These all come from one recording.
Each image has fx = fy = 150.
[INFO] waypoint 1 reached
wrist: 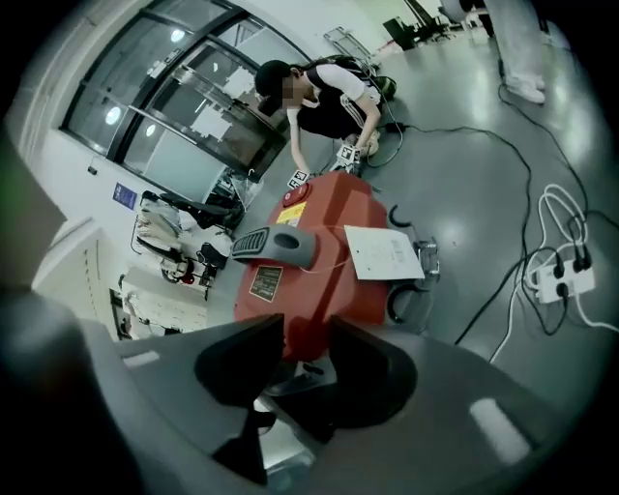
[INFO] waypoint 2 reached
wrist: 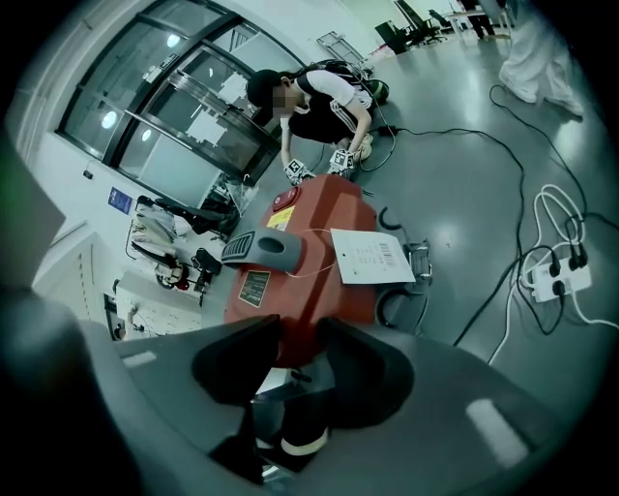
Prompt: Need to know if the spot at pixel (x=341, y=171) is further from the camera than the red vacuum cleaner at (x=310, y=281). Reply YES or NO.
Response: YES

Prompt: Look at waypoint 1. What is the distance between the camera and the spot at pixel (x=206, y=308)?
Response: About 219.8 centimetres

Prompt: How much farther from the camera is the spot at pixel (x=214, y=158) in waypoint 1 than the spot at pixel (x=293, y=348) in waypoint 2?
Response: 184.3 centimetres

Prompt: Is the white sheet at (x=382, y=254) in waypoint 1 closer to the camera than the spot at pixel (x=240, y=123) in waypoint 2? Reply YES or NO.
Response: YES

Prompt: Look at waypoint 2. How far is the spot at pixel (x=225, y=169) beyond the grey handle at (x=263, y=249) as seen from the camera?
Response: About 200.0 centimetres

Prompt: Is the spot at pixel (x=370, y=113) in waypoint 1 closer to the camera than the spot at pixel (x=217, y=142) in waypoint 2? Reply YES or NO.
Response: YES

